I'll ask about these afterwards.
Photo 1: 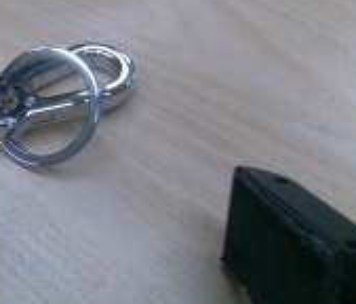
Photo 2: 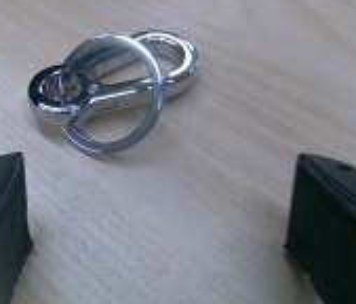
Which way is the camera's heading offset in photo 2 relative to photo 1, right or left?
Left.

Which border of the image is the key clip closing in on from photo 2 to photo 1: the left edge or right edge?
Left edge.

